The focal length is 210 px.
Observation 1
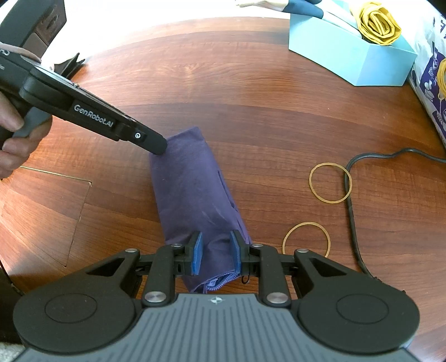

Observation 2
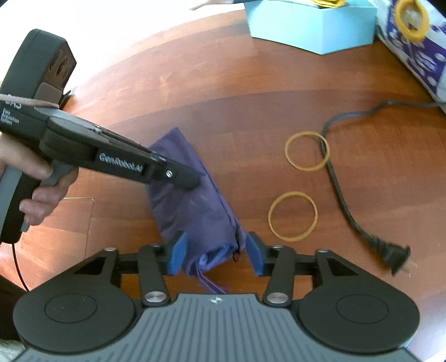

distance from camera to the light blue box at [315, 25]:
194 mm
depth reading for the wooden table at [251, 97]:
235 mm
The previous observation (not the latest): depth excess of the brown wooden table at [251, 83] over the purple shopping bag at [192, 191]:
96 mm
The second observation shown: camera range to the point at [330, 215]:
163 mm
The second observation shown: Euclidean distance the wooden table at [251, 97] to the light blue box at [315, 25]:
154 mm
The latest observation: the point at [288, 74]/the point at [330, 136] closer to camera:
the point at [330, 136]
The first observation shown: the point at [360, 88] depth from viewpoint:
226 mm
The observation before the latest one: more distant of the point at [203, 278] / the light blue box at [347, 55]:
the light blue box at [347, 55]
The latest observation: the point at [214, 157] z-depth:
219 mm
